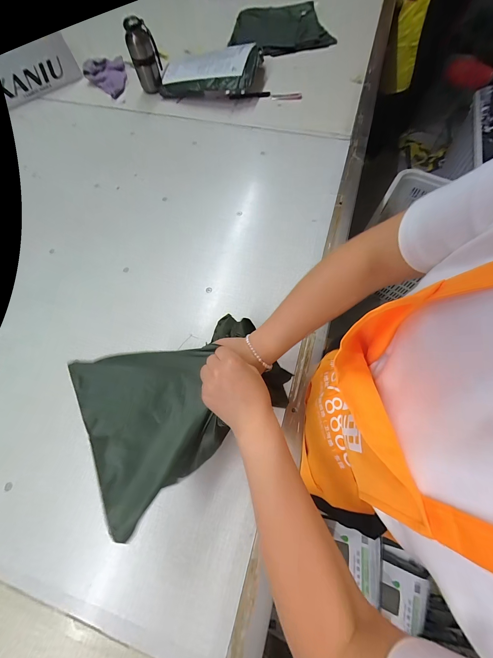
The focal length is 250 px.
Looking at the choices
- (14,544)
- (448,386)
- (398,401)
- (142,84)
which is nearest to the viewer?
(448,386)

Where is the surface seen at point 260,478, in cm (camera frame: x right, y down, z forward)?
(1.4, 15.3, 25.3)

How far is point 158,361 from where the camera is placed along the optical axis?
1.222ft

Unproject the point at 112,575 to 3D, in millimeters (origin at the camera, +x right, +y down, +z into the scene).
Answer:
(-219, 403, 402)

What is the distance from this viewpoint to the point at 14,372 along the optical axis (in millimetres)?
555

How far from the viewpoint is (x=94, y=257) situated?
646 mm

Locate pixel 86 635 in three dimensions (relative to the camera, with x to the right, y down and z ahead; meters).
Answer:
(-0.244, 0.465, 0.375)

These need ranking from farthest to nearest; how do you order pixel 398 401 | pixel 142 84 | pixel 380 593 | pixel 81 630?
pixel 142 84 > pixel 380 593 > pixel 81 630 > pixel 398 401

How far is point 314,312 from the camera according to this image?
0.319 metres

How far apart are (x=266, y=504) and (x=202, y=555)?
27.8 centimetres

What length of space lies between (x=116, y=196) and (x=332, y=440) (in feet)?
2.669

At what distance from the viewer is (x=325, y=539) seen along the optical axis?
0.231 metres

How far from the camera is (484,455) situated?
137 millimetres

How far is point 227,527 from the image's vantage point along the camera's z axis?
1.379 feet

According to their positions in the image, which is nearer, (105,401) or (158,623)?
(105,401)

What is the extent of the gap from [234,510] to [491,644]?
370mm

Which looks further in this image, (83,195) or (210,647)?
(83,195)

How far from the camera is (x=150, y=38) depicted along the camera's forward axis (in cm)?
78.3

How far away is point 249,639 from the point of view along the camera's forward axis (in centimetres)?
36.9

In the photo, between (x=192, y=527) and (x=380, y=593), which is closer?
(x=192, y=527)

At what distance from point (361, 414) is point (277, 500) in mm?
126

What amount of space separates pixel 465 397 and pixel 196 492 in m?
0.438

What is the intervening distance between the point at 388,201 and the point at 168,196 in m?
1.228
